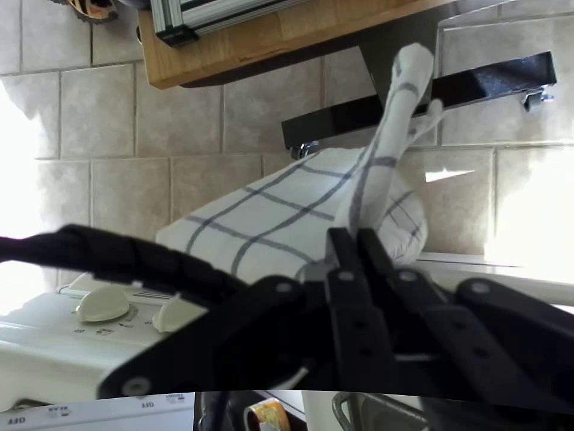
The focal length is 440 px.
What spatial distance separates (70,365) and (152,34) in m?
0.388

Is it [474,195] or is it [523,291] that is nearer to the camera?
[523,291]

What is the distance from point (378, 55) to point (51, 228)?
131.8 centimetres

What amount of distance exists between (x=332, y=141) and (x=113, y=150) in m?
0.720

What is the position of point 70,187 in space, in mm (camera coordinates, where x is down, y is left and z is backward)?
(-97, 736, -1467)

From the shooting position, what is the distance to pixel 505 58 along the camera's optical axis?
109.1 cm

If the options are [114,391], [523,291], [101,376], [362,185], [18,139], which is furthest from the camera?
[18,139]

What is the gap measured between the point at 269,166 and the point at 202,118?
26.2cm

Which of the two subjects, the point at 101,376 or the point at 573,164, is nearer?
the point at 101,376

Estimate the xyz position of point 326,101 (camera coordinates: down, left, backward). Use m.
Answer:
(-0.315, -0.107, -1.217)

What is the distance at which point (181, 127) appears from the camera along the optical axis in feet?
4.403

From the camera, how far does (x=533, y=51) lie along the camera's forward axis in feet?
3.527

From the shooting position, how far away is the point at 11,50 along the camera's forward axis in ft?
4.987

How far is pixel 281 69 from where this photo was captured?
49.16 inches

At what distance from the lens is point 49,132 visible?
148.3cm

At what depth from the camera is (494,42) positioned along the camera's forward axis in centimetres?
109.7

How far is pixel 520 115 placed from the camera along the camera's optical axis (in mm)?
1085

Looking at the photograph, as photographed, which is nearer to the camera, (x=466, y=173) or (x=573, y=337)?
(x=573, y=337)

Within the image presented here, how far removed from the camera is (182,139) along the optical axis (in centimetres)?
134.3

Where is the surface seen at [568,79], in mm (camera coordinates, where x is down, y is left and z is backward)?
(-320, -660, -1057)

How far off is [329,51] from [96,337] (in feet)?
1.386

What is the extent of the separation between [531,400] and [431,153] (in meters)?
1.136

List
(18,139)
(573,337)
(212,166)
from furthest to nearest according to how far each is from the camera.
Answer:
(18,139) > (212,166) > (573,337)
